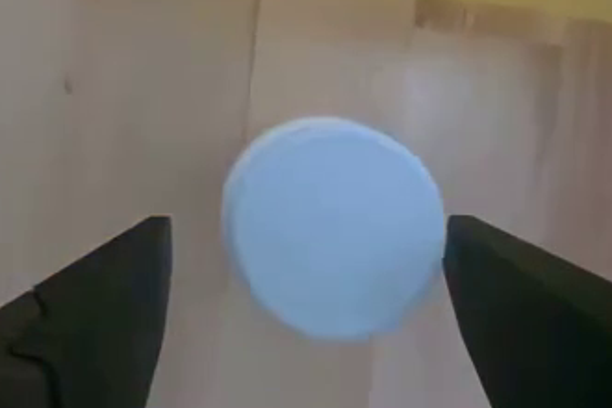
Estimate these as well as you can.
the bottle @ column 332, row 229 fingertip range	0.012 metres
